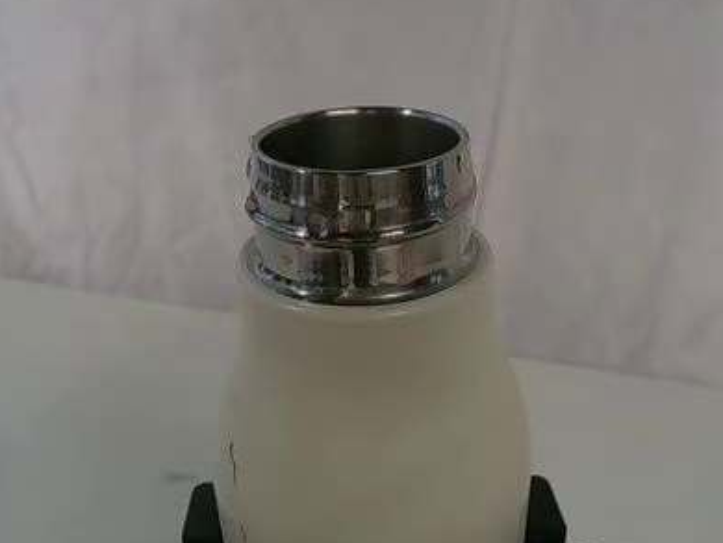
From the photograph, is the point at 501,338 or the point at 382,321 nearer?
the point at 382,321

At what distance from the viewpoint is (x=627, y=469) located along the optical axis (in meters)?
0.381

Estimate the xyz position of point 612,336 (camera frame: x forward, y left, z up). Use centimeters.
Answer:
(52.0, -17.7, -4.6)

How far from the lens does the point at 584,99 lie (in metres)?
0.454

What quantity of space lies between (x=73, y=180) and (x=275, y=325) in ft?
1.740

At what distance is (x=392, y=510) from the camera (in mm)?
137

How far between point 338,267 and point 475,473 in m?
0.050

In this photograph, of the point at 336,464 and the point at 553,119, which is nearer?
the point at 336,464

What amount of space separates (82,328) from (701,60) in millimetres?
438

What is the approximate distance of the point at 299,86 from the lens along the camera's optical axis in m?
0.505

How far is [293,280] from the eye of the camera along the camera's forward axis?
12.9 cm

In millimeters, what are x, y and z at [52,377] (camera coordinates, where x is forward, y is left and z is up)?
(463, 198, -68)

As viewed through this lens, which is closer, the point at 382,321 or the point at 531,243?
the point at 382,321

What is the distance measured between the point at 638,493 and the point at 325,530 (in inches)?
10.85

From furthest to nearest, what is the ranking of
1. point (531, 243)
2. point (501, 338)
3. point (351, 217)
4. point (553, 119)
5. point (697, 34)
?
point (501, 338)
point (531, 243)
point (553, 119)
point (697, 34)
point (351, 217)

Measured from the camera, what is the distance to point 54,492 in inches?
14.63

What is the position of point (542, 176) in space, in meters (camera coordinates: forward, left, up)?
(0.483, -0.119, 0.062)

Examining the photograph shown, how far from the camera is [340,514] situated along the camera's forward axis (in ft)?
0.451

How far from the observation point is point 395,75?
48.1cm

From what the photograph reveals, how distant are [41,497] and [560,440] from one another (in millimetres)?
275

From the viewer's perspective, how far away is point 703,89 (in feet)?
1.423

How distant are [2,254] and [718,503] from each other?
60.5 cm

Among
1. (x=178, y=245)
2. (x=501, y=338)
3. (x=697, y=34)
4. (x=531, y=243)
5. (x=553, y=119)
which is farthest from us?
(x=178, y=245)
